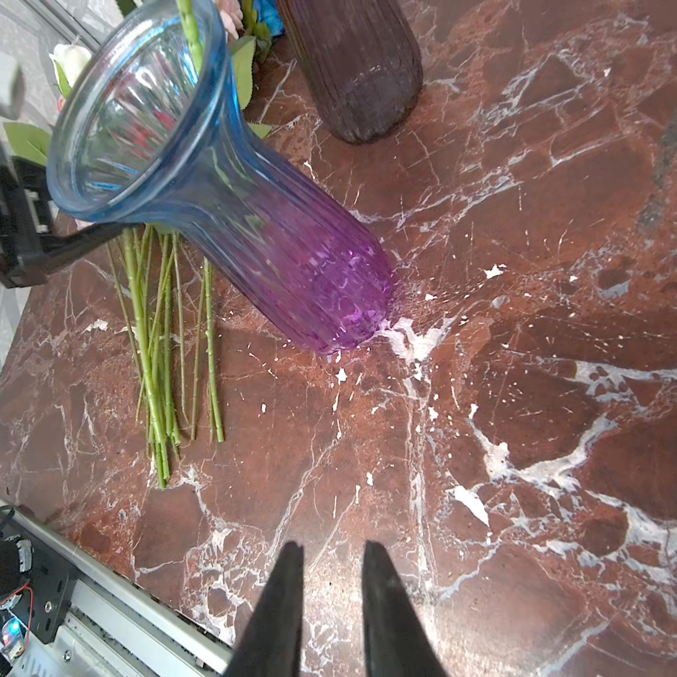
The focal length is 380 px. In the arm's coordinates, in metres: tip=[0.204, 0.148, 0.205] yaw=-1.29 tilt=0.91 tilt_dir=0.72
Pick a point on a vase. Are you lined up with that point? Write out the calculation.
Vase: pixel (359, 52)
Spot straight below the gripper: (463, 507)
Gap right in the image: about -0.026 m
Gap up in the image: about 0.315 m
Image right, in the arm's axes = (cos(yaw), sin(yaw)) = (cos(-1.29), sin(-1.29)) = (0.277, -0.961)
Image up, in the arm's axes = (-sin(yaw), cos(yaw)) = (0.961, 0.277)
Move = gap right * image right + gap up * image up = -0.026 * (0.277, -0.961) + 0.315 * (0.961, 0.277) = (0.296, 0.112) m
Goal = tip + move = (0.204, 0.148) + (0.296, 0.112) = (0.500, 0.260) m
Length of the move = sqrt(0.296^2 + 0.112^2) = 0.316 m
Lined up (within 0.02 m)? 0.316 >= 0.02, so no
